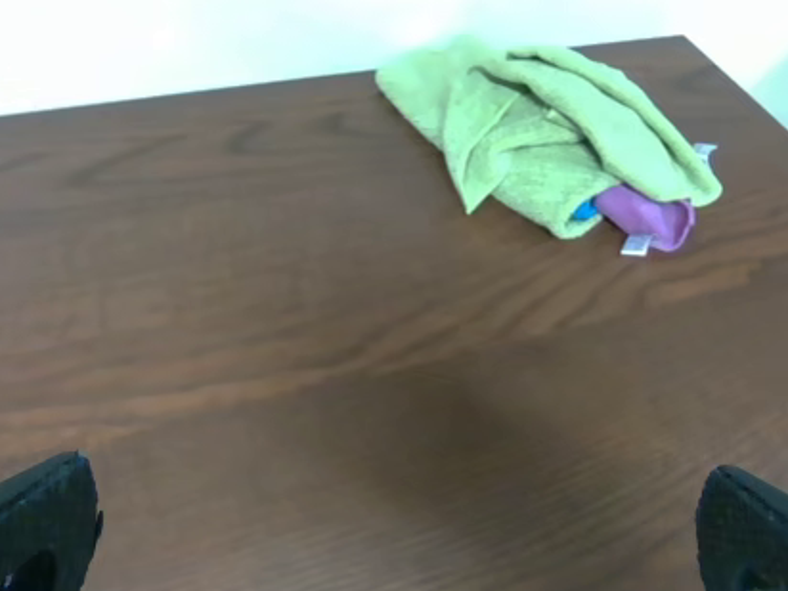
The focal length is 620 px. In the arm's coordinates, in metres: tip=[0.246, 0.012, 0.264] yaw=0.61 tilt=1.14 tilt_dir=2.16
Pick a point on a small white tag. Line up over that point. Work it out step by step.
Small white tag: pixel (637, 241)
Spot straight below the gripper: below the image
Offset right in the image ≈ 0.200 m
Offset up in the image ≈ 0.313 m
Image right, in the arm's axes = (cos(yaw), sin(yaw)) = (cos(0.61), sin(0.61)) = (0.820, 0.573)
Image up, in the arm's axes = (-sin(yaw), cos(yaw)) = (-0.573, 0.820)
Move = offset right × image right + offset up × image up = 0.200 × (0.820, 0.573) + 0.313 × (-0.573, 0.820) = (-0.015, 0.371) m
New position = tip + move = (0.246, 0.012) + (-0.015, 0.371) = (0.231, 0.383) m
Length of the move = √((-0.015)² + 0.371²) = 0.371 m
Already lined up (within 0.02 m)? 0.371 ≥ 0.02, so no
